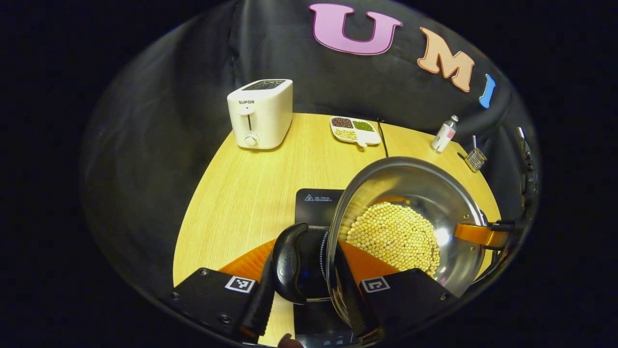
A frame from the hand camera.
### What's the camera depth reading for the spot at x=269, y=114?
It's about 28.9 centimetres away.

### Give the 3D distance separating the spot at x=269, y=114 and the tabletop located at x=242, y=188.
Looks like 18.1 centimetres.

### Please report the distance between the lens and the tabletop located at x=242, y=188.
I'd estimate 28.7 centimetres.

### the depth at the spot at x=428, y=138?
Roughly 51.7 centimetres.

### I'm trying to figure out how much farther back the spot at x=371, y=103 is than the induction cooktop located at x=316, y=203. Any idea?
27.6 centimetres more distance.

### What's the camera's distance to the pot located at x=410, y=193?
Looks like 20.2 centimetres.

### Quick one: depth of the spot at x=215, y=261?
18.2 centimetres.

